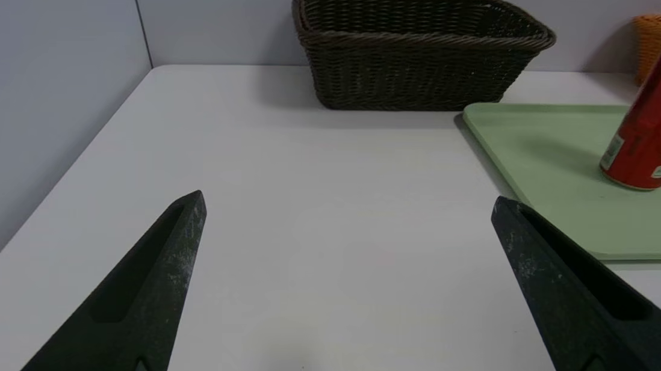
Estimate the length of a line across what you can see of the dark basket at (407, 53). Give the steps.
Real size ≈ 25.5 cm
Edge pixels: (306, 53), (537, 53)
Size in the image = 537 − 306 = 231 px
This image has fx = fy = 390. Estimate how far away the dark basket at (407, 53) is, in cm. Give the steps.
Distance from the camera = focal length × real size ÷ size in the image = 390 × 25.5 ÷ 231 = 43.1 cm
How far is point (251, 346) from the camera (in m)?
0.234
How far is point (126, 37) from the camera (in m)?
0.519
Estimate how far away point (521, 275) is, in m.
0.108
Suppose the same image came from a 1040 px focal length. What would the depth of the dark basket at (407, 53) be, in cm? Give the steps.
Distance from the camera = focal length × real size ÷ size in the image = 1040 × 25.5 ÷ 231 = 114.8 cm
